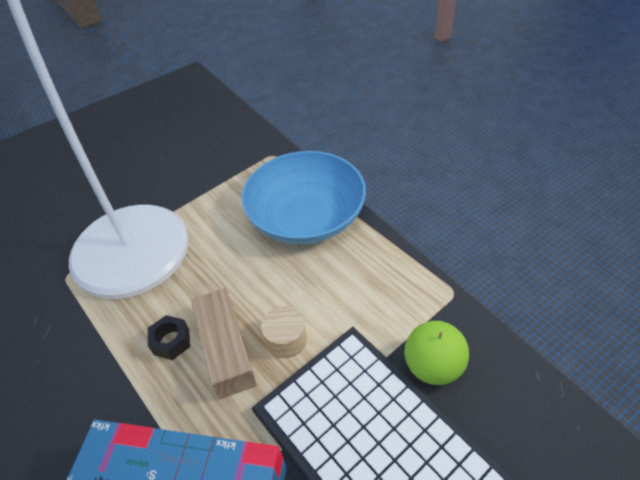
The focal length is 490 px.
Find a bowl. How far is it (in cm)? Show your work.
Position in the image: (303, 197)
Edges: (242, 197), (364, 197)
Apparent span = 364 - 242 = 122 px
Physical span ≈ 15.1 cm
Depth = focal length * physical span / apparent span = 490 * 15.1 / 122 = 60.6 cm
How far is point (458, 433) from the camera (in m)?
0.434
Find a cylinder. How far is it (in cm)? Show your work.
Position in the image: (284, 332)
Edges: (279, 307), (289, 357)
Apparent span = sqrt((289 - 279)^2 + (357 - 307)^2) = 51 px
Physical span ≈ 5.1 cm
Depth = focal length * physical span / apparent span = 490 * 5.1 / 51 = 49.0 cm
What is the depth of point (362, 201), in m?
0.587
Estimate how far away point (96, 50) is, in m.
2.338
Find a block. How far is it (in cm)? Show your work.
Position in the image: (222, 344)
Edges: (206, 294), (236, 393)
Apparent span = sqrt((236 - 206)^2 + (393 - 294)^2) = 103 px
Physical span ≈ 10.6 cm
Depth = focal length * physical span / apparent span = 490 * 10.6 / 103 = 50.4 cm
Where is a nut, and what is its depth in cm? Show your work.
Position in the image: (165, 329)
Edges: (169, 316), (169, 359)
Apparent span = 359 - 316 = 43 px
Physical span ≈ 4.5 cm
Depth = focal length * physical span / apparent span = 490 * 4.5 / 43 = 51.3 cm
